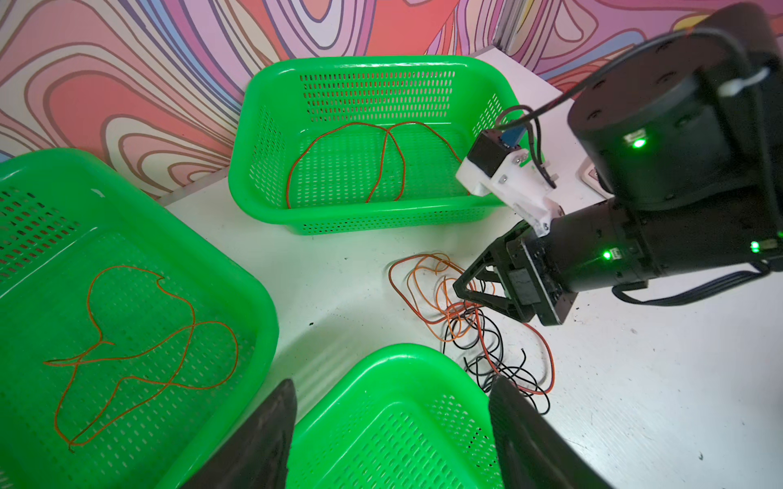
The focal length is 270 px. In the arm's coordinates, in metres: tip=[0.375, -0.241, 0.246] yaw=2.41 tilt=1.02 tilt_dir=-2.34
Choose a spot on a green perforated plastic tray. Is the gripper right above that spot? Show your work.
Green perforated plastic tray: at (398, 428)
Spot straight below the gripper: (381, 414)
Gap right in the image ≈ 0.018 m
Gap up in the image ≈ -0.012 m
Image right, in the arm's axes = (cos(yaw), sin(yaw)) = (cos(2.41), sin(2.41)) = (-0.744, 0.668)
Image up, in the arm's axes = (-sin(yaw), cos(yaw)) = (-0.668, -0.744)
Move = gap right · image right + gap up · image up = 0.018 · (-0.744, 0.668) + (-0.012) · (-0.668, -0.744) = (-0.005, 0.021) m
Target = tip + move = (0.375, -0.241) + (-0.005, 0.021) = (0.370, -0.220) m
Length of the move = √((-0.005)² + 0.021²) = 0.022 m
Lined up (within 0.02 m)? 0.022 ≥ 0.02, so no
